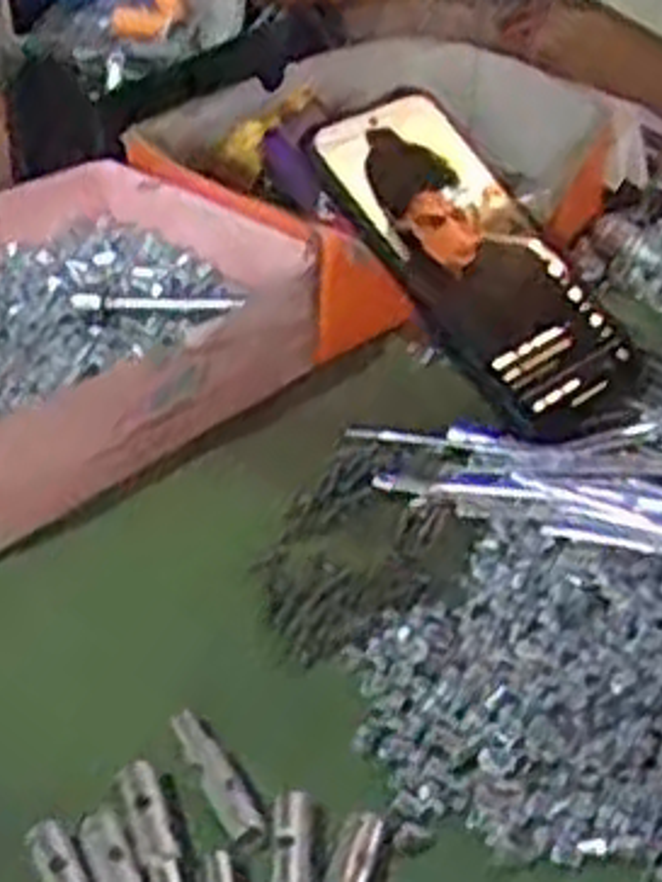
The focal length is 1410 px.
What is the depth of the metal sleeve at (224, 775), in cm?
41.5
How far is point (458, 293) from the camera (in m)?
0.57
